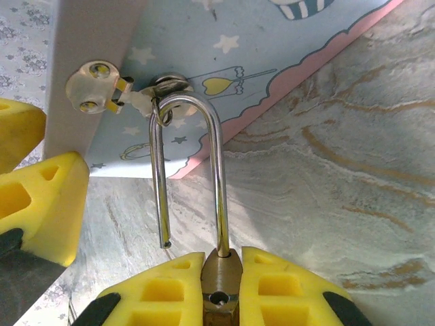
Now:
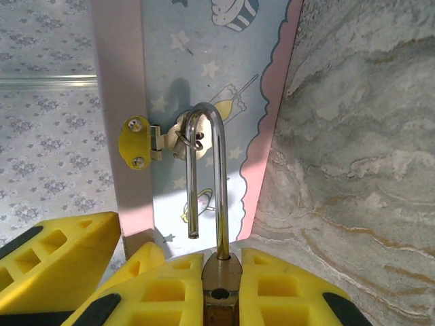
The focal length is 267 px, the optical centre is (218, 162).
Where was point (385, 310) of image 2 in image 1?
[422, 206]
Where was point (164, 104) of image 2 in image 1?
moved
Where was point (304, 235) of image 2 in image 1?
[307, 134]
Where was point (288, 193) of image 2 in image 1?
[295, 83]
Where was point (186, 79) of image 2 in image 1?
moved
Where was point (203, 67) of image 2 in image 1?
moved
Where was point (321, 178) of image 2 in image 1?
[360, 48]
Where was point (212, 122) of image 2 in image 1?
moved
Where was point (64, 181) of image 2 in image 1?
out of view
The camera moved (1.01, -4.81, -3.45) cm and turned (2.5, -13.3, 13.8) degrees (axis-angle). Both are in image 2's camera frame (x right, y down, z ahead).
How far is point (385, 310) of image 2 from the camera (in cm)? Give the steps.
In image 1: (422, 206)
Lens distortion: small
Corrected for the turn = (422, 206) rotated by (-2.5, 13.3, -13.8) degrees = (553, 159)
Shift in x = 553 − 385 = 168 px
Pixels from centre = 553 − 218 = 335 px
Depth = (focal length × move right − pixels from centre × move ahead) ÷ shift = (267 × 1.01 − 335 × (-3.45)) ÷ 168 = (269.67 − (-1155.75)) ÷ 168 = 1425.42 ÷ 168 = 8.5 cm
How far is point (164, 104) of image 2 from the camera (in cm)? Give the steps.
In image 1: it moved, so can't triangulate
Depth ≈ 9.8 cm
